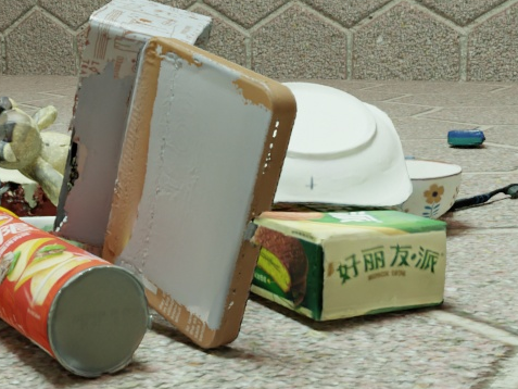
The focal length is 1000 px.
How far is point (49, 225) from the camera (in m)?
0.827
